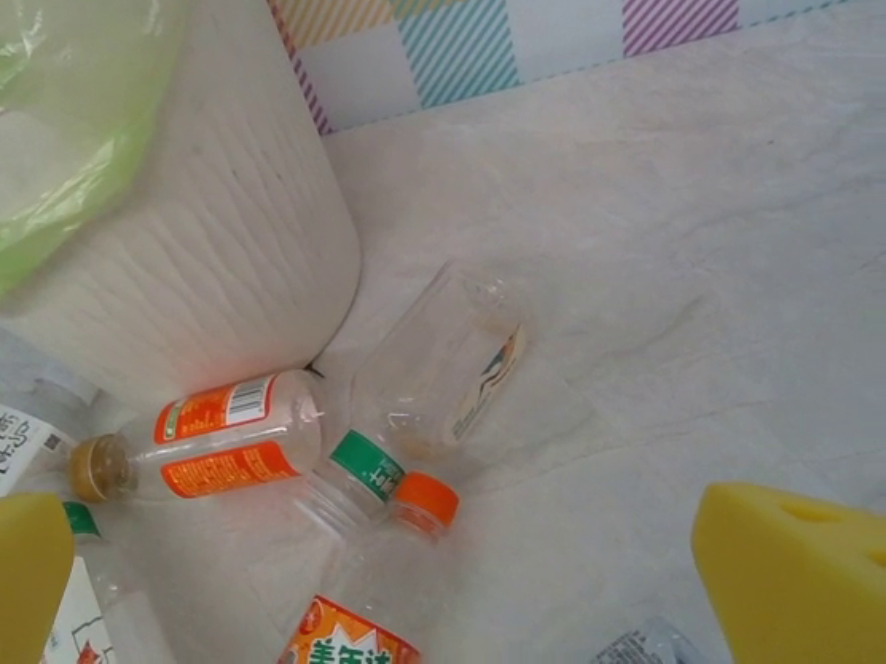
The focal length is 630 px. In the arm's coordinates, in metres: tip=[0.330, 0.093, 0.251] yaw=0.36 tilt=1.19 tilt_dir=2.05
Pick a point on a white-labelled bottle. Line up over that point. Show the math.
White-labelled bottle: pixel (27, 432)
Going straight down, the gripper lands: below the picture
Error right in the picture ≈ -0.291 m
Error up in the picture ≈ 0.157 m
Picture right, in the arm's axes = (cos(yaw), sin(yaw)) = (cos(0.36), sin(0.36)) = (0.936, 0.352)
Picture up, in the arm's axes = (-sin(yaw), cos(yaw)) = (-0.352, 0.936)
Move = error right × picture right + error up × picture up = -0.291 × (0.936, 0.352) + 0.157 × (-0.352, 0.936) = (-0.328, 0.045) m
Target = tip + move = (0.330, 0.093) + (-0.328, 0.045) = (0.002, 0.138) m
Distance to move = √((-0.328)² + 0.045²) = 0.331 m
Lined up before the move (within 0.02 m)? 0.331 ≥ 0.02, so no
